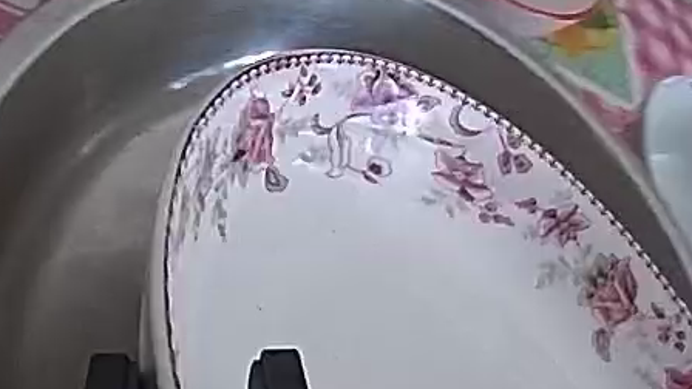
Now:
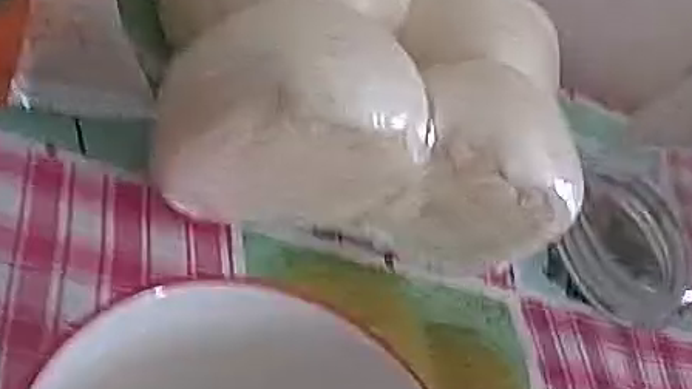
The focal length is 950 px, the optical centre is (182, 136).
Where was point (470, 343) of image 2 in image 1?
out of view
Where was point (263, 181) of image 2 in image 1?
out of view
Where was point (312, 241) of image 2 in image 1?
out of view
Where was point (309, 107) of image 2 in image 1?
out of view
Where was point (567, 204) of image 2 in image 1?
out of view
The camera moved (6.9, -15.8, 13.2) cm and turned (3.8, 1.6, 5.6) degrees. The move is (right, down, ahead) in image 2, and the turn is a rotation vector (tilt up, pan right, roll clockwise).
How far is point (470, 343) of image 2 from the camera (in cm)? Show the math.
In image 1: out of view, so can't triangulate
Depth ≈ 31.5 cm
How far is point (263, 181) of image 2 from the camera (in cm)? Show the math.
In image 1: out of view, so can't triangulate
Depth ≈ 27.8 cm
